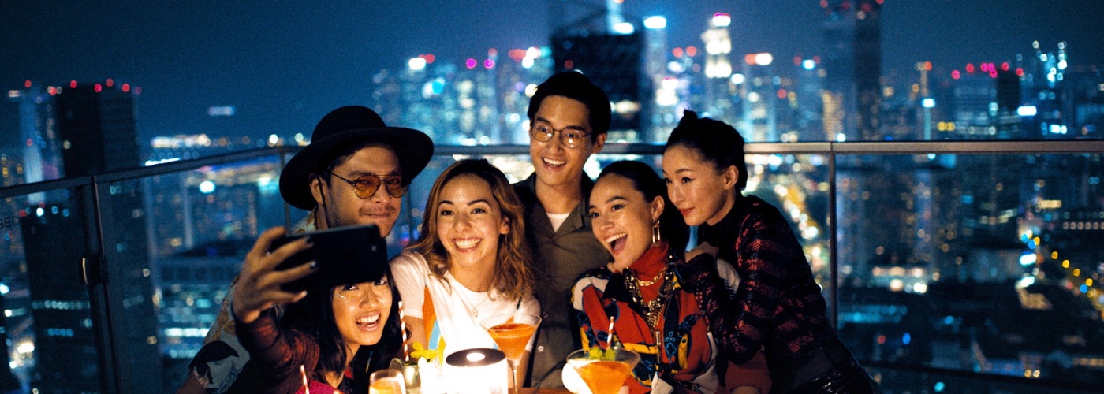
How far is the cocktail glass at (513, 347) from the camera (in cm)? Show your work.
Opposite edges: (513, 314), (513, 393)
Actual size ≈ 22.3 cm
Size in pixels = 393 - 314 = 79 px
Focal length ≈ 710 px
Distance = focal length × actual size / size in pixels = 710 × 22.3 / 79 = 200.4 cm
